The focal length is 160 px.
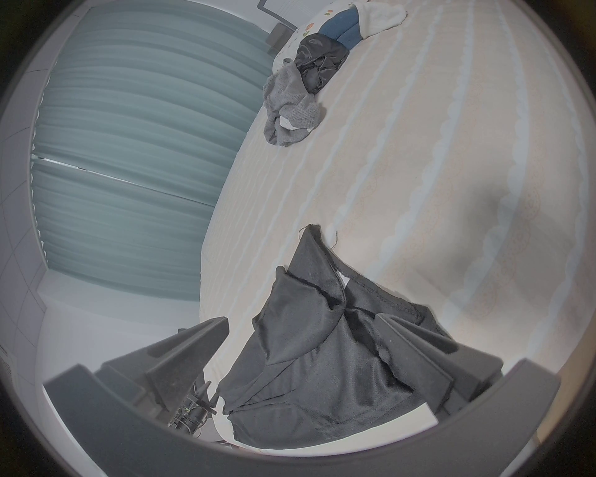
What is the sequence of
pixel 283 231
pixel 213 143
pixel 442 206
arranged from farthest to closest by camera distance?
pixel 213 143 > pixel 283 231 > pixel 442 206

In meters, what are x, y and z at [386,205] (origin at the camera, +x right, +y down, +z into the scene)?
(0.092, -0.035, 0.153)

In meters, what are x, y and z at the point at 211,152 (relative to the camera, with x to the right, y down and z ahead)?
(-0.759, -0.767, 1.207)

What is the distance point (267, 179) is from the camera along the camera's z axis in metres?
0.415

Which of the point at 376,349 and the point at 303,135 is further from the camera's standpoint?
the point at 303,135

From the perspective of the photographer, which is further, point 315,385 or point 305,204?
point 305,204

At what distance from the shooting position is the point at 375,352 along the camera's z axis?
0.388ft

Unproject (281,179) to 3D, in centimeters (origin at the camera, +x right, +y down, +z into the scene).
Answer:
(-3.8, -13.4, 35.0)

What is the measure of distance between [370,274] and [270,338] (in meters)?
0.194

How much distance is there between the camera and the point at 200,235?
162.5 cm

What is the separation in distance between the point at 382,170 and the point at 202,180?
1.588m

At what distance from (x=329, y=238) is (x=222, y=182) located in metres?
1.524

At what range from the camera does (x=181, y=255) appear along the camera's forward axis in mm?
1654

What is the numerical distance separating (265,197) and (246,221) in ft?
0.388

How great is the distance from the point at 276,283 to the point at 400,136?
0.263 m

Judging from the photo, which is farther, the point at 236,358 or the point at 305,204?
the point at 236,358

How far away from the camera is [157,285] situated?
5.600 ft

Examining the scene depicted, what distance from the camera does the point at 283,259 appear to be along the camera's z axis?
273 millimetres

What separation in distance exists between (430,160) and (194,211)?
178.4 cm

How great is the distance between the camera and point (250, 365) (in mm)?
263

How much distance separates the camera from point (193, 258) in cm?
175.0

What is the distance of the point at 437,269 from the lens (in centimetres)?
10.4

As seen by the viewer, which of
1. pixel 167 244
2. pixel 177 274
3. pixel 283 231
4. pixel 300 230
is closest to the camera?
pixel 300 230
